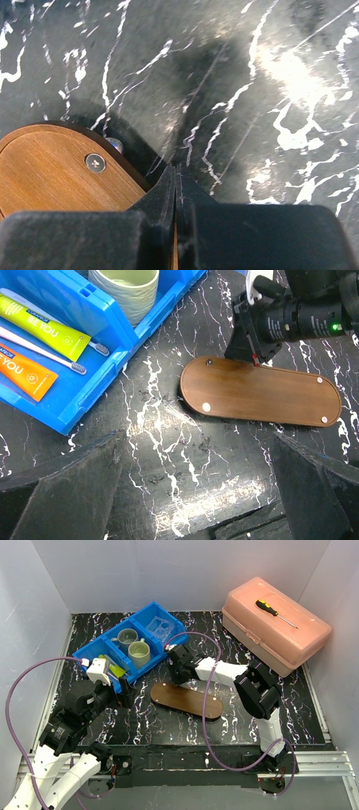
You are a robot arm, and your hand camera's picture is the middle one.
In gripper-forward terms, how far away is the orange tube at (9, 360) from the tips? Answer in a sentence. Along where the gripper points, the separation between its tips and the orange tube at (9, 360) is 17.4cm.
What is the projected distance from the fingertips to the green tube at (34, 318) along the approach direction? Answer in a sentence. To be level with the green tube at (34, 318), the gripper must still advance 23.4cm.
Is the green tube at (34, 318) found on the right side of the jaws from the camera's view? no
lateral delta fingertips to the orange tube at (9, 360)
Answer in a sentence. Relative to the jaws, the side-to-side position of the orange tube at (9, 360) is 25.7cm left.
